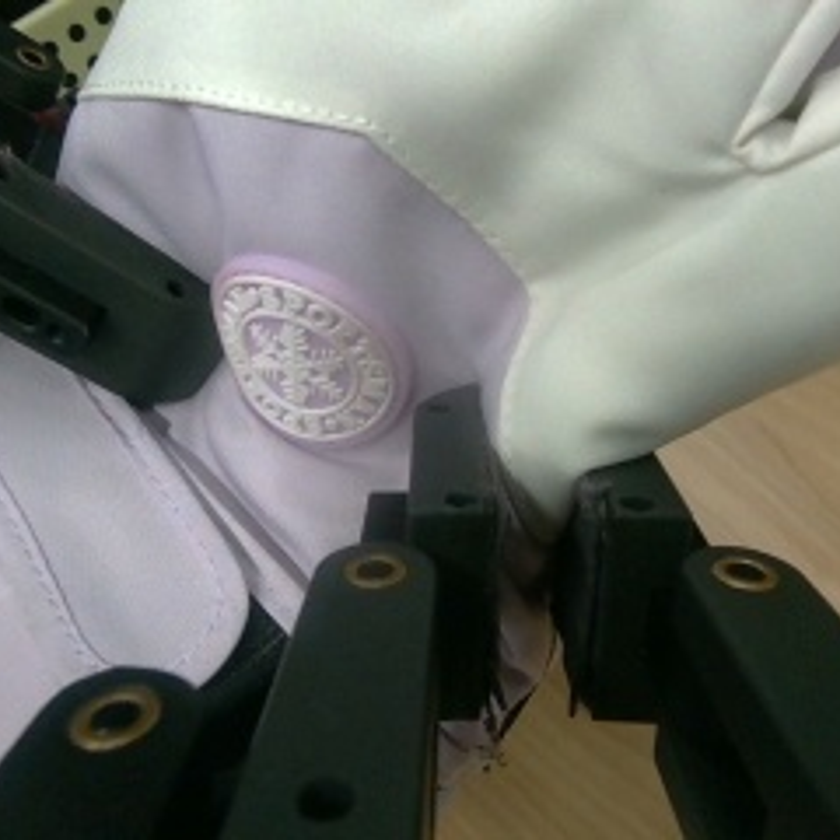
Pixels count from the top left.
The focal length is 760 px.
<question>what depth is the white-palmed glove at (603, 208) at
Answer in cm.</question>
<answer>7.9 cm</answer>
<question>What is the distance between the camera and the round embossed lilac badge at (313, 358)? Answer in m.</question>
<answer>0.096 m</answer>
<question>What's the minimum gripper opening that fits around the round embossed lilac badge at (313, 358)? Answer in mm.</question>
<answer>28 mm</answer>
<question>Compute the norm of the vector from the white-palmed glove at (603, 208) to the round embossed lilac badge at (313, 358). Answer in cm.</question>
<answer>4.0 cm</answer>
